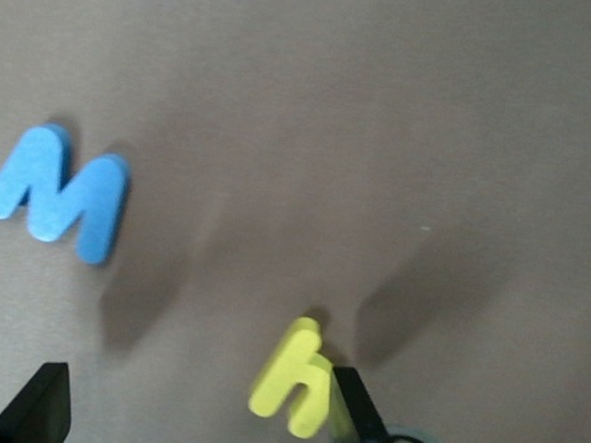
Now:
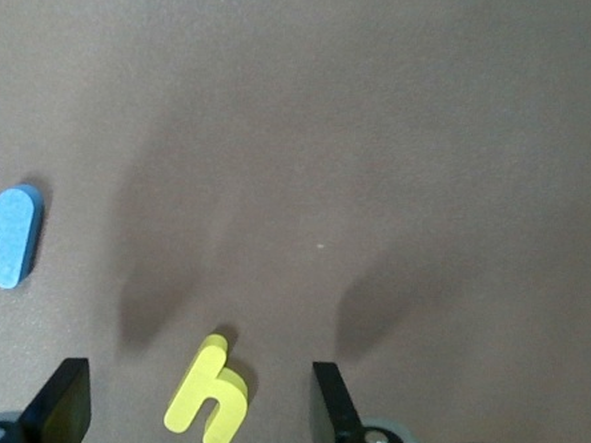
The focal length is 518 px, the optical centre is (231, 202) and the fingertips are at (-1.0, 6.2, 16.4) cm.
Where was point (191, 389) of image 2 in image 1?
[279, 373]
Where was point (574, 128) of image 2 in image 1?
out of view
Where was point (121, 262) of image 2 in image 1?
[209, 238]
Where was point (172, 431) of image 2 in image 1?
[258, 415]
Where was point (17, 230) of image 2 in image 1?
[104, 202]
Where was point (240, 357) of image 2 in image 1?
[332, 341]
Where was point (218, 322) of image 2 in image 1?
[309, 304]
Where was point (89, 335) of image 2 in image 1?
[174, 313]
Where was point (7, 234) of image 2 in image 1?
[93, 206]
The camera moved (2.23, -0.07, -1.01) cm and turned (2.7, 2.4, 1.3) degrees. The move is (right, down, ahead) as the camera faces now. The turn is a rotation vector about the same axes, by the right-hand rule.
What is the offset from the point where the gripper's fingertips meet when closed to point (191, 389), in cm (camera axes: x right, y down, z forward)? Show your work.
In image 1: (279, 373)
Lens distortion: small
With the camera's turn undone = (279, 373) rotated by (-2.7, -2.4, -1.3) degrees = (262, 399)
Parallax in x = 262 − 191 = 71 px
Pixels from centre = 262 − 231 = 31 px
Depth = (focal length × move right − pixels from centre × move ahead) / parallax = (518 × 2.23 − 31 × (-1.01)) / 71 = (1155.14 − (-31.31)) / 71 = 1186.45 / 71 = 16.7 cm
Right of the camera = (x − centre x) × depth / focal length = (191 − 231) × 16.7 / 518 = -1.3 cm
Down from the camera = (y − centre y) × depth / focal length = (389 − 202) × 16.7 / 518 = 6.0 cm
Offset = (right, down, depth) − fingertips = (-1.3, 6.0, 16.7) − (-1.0, 6.2, 16.4) = (-0.3, -0.2, 0.3) cm
Between the fingers? yes
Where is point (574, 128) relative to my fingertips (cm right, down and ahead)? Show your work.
In image 1: out of view, so can't triangulate
Depth ≈ 15.7 cm
Right of the camera = (x − centre x) × depth / focal length = (574 − 231) × 15.7 / 518 = 10.4 cm
Down from the camera = (y − centre y) × depth / focal length = (128 − 202) × 15.7 / 518 = -2.2 cm
Offset = (right, down, depth) − fingertips = (10.4, -2.2, 15.7) − (-1.0, 6.2, 16.4) = (11.4, -8.4, -0.7) cm
Between the fingers? no
